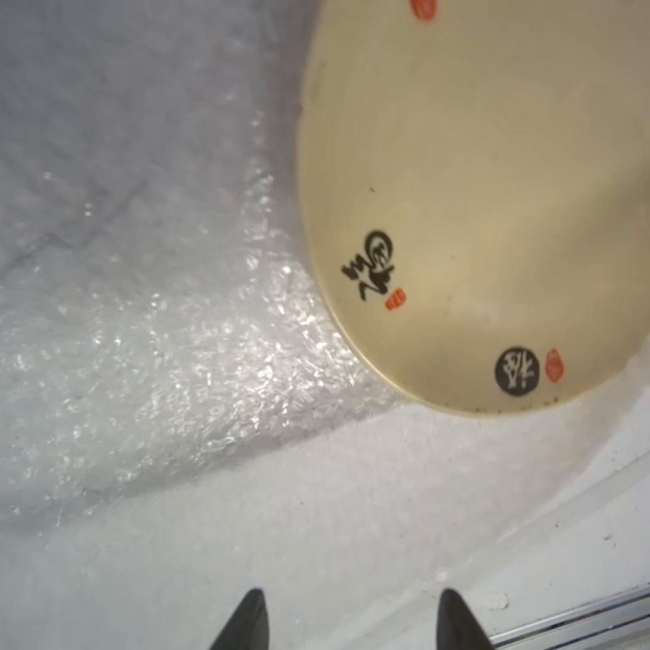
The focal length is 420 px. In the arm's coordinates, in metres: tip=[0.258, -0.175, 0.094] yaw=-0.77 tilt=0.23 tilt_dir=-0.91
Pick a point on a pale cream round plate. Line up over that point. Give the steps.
Pale cream round plate: pixel (541, 156)
Spot straight below the gripper: (317, 416)
Error right in the image ~ 0.071 m
Error up in the image ~ 0.083 m
Image right, in the arm's axes = (cos(yaw), sin(yaw)) = (cos(-0.77), sin(-0.77)) = (0.718, -0.696)
Image up, in the arm's axes = (-sin(yaw), cos(yaw)) = (0.696, 0.718)
Move = error right * image right + error up * image up = 0.071 * (0.718, -0.696) + 0.083 * (0.696, 0.718) = (0.109, 0.010) m
Target = tip + move = (0.258, -0.175) + (0.109, 0.010) = (0.367, -0.165) m
Distance to move = sqrt(0.109**2 + 0.010**2) = 0.109 m
Already lined up (within 0.02 m)? 0.109 >= 0.02, so no
